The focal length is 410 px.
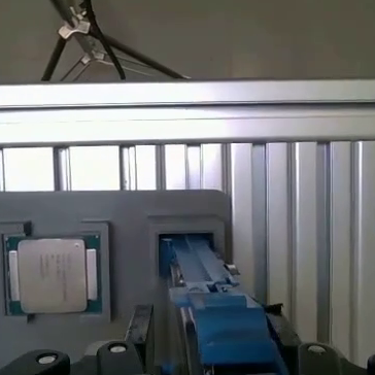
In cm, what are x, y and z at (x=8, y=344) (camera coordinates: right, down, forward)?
(-10.7, 9.4, 23.6)

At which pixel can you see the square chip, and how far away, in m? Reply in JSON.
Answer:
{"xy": [51, 275], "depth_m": 0.225}

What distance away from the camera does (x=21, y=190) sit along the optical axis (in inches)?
9.54

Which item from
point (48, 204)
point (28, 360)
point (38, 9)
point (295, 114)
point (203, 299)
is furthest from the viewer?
point (38, 9)

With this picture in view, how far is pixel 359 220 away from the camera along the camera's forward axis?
0.261 metres

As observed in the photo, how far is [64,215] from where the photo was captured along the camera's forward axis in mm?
237

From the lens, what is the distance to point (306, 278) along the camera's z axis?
0.844 feet

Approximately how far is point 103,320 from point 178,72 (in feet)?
2.914

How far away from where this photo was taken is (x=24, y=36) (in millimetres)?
1023

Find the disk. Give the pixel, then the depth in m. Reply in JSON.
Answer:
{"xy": [227, 341], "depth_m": 0.105}

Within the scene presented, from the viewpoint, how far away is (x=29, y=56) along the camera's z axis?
102.4cm

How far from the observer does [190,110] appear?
0.825ft

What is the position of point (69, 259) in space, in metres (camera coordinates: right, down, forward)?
(-0.066, 0.040, 0.226)

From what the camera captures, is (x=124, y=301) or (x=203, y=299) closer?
(x=203, y=299)

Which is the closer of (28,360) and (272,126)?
(28,360)

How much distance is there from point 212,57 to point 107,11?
0.952 feet

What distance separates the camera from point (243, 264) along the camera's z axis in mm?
254

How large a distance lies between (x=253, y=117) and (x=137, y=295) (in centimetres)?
13.0

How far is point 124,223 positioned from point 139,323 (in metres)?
0.109
